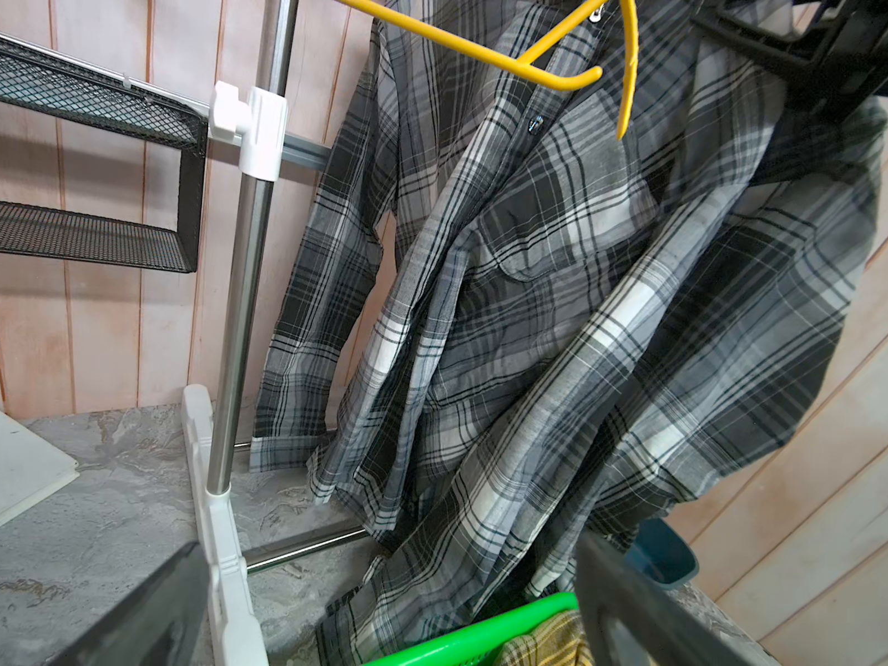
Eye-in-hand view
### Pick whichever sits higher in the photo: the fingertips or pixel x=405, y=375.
In the photo, pixel x=405, y=375 appears higher than the fingertips.

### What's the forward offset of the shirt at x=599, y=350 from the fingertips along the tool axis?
Still 0.164 m.

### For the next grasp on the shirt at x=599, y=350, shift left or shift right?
Hmm, right.

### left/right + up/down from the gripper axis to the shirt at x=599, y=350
Shift 0.143 m to the right and 0.033 m down.

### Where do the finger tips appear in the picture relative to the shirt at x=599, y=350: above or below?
The finger tips appear below the shirt at x=599, y=350 in the picture.

